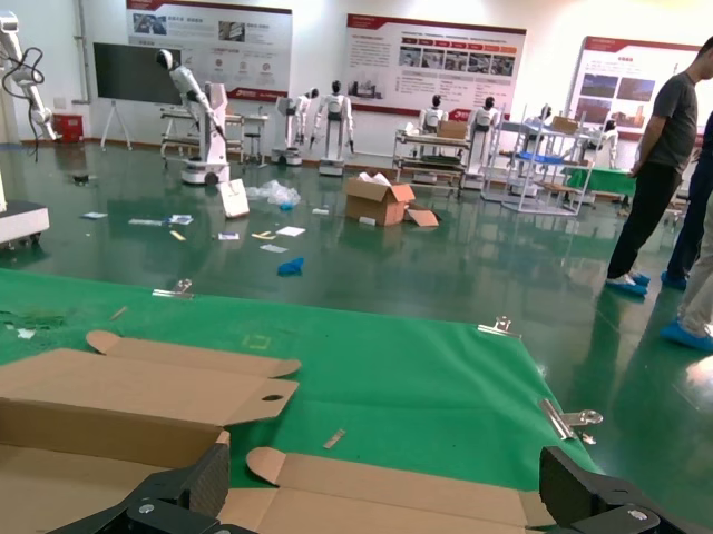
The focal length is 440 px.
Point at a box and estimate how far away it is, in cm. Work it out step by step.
Position in the image: (380, 203)
Opposite edges: (346, 199), (405, 206)
Size in the image = √((405 − 346)² + (206 − 199)²) = 59 px
True size ≈ 63.1 cm
Depth = focal length × true size / size in the image = 440 × 63.1 / 59 = 470.6 cm
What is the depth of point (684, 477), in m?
1.54
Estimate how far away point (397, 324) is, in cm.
79.7
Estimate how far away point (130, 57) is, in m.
6.30
